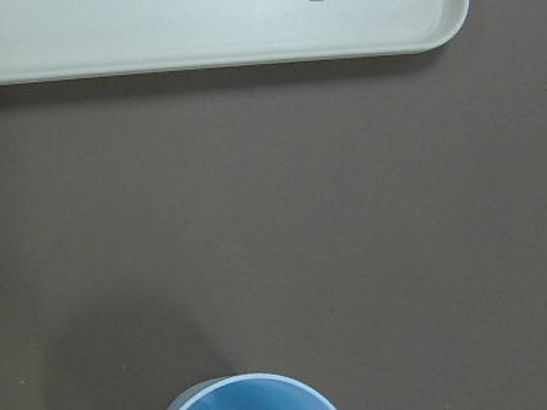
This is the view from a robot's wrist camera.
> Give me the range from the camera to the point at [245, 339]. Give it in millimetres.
315
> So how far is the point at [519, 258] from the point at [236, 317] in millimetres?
155
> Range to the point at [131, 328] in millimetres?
302
